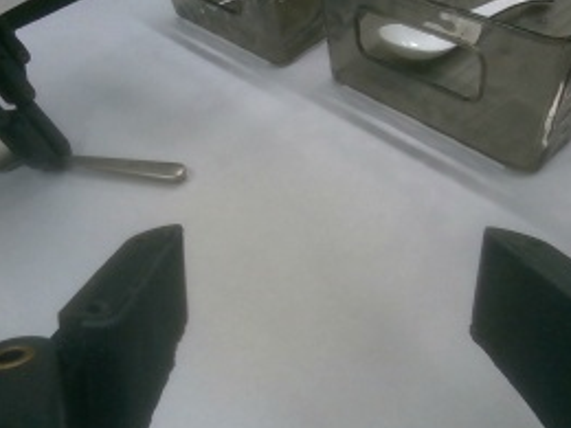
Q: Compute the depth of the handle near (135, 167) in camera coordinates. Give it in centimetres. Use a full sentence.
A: The handle near (135, 167) appears at a camera distance of 30.0 centimetres.
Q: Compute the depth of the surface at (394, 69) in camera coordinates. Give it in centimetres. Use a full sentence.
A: The surface at (394, 69) appears at a camera distance of 26.9 centimetres.
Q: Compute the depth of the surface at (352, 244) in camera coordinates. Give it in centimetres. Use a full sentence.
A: The surface at (352, 244) appears at a camera distance of 23.5 centimetres.
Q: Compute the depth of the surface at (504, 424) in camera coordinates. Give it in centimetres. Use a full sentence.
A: The surface at (504, 424) appears at a camera distance of 17.1 centimetres.
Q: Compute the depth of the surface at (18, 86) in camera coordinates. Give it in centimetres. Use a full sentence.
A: The surface at (18, 86) appears at a camera distance of 28.9 centimetres.
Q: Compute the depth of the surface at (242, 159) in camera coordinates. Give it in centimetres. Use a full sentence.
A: The surface at (242, 159) appears at a camera distance of 29.1 centimetres.
